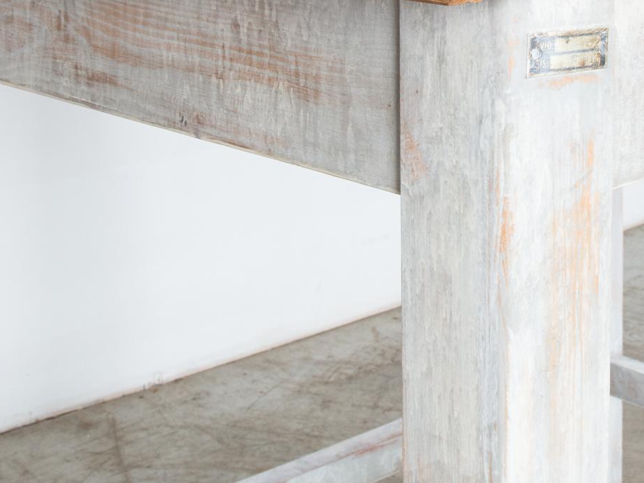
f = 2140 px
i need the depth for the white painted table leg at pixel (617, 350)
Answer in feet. 8.7
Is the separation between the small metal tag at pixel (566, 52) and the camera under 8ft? yes
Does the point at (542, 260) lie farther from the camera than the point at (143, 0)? no
